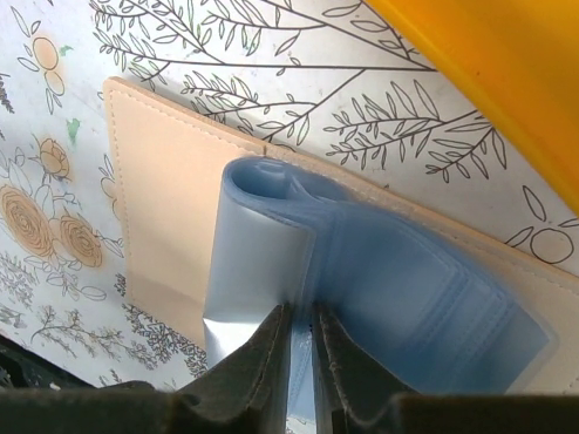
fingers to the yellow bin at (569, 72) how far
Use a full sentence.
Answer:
Measured at the fingertips, my distance to the yellow bin at (569, 72) is 0.107 meters.
